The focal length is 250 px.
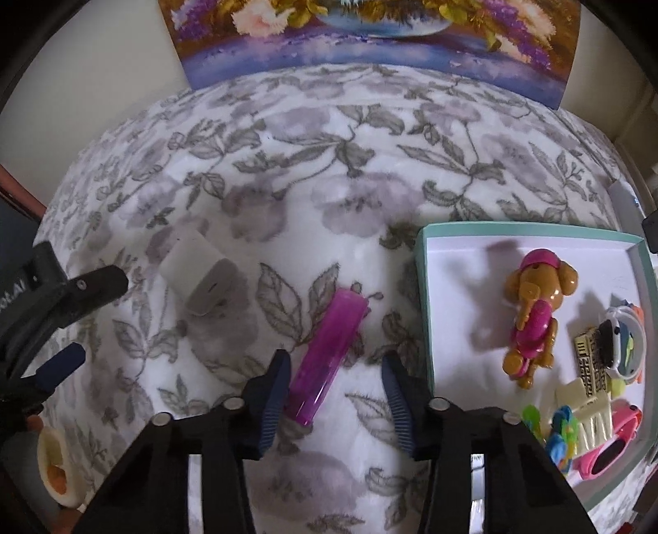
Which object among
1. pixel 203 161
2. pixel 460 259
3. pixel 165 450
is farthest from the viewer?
pixel 203 161

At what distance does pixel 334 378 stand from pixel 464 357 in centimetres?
7.8

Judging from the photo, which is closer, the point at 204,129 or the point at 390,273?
the point at 390,273

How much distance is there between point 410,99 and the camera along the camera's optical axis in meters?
0.201

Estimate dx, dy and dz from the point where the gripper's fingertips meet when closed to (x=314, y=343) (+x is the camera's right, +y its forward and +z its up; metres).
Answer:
(-0.012, 0.008, 0.007)

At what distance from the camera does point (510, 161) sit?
169 millimetres

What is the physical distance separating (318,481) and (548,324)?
6.19 inches

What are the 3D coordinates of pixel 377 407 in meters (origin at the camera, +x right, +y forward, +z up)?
(0.025, 0.132, -0.067)

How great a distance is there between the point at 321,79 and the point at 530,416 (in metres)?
0.368

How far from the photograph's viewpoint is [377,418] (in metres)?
0.130

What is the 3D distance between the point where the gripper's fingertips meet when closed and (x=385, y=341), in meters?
0.032

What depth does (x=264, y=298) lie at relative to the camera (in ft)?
0.515

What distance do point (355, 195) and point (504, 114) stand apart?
22.6 centimetres

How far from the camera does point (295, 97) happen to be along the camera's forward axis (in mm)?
219

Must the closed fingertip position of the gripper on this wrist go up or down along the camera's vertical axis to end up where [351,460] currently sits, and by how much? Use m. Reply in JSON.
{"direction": "down", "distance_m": 0.064}

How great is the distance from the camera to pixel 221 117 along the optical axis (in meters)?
0.227

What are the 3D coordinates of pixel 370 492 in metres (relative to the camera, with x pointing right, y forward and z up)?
(0.023, 0.116, -0.123)

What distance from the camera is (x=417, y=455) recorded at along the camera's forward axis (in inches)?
2.48

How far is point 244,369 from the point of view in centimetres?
14.5

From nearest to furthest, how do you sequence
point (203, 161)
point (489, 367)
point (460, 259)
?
point (489, 367)
point (460, 259)
point (203, 161)

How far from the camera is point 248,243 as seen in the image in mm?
170

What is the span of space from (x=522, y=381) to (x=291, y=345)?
0.144m

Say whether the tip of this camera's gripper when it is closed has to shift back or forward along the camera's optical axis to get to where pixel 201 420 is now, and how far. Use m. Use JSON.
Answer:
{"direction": "back", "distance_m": 0.060}

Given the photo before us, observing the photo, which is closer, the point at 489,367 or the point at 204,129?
the point at 489,367

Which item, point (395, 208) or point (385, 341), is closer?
point (385, 341)

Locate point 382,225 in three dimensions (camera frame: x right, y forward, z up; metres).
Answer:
(0.033, 0.162, 0.043)

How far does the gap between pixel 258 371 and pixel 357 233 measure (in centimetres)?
10.7
